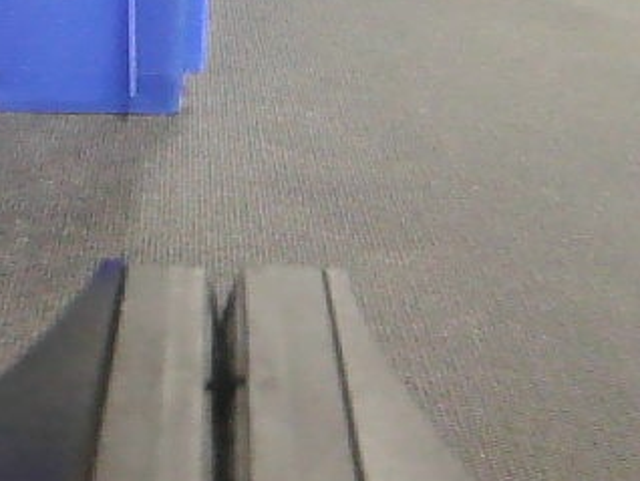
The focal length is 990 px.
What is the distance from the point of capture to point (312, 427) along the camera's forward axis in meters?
0.089

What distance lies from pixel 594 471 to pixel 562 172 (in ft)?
0.642

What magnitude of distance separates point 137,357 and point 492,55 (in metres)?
0.532

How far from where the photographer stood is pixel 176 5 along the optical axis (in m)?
0.447

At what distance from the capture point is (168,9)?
1.464 feet

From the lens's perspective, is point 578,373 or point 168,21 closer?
point 578,373

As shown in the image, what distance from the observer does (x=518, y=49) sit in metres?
0.611

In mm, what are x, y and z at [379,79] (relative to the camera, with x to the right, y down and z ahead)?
(33, -88, 548)

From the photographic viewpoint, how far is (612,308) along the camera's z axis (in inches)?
14.96

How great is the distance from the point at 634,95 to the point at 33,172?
0.334 meters

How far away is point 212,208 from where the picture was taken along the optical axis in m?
0.407

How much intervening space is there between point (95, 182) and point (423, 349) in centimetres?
15.7

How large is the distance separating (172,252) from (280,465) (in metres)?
0.296

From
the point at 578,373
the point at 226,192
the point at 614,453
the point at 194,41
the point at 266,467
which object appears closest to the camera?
the point at 266,467

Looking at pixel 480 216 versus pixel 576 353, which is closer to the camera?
pixel 576 353

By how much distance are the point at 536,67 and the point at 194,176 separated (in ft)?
0.825

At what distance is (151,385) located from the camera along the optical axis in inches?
3.55

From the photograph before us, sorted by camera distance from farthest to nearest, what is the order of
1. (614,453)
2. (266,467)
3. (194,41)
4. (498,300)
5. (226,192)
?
(194,41) → (226,192) → (498,300) → (614,453) → (266,467)

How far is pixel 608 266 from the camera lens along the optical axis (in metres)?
0.405

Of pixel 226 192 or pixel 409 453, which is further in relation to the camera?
pixel 226 192

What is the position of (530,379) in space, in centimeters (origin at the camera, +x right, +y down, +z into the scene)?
(6.6, 4.3, 33.8)

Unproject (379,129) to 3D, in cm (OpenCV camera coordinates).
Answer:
(2.9, -5.4, 48.9)

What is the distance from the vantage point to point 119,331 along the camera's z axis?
100 millimetres
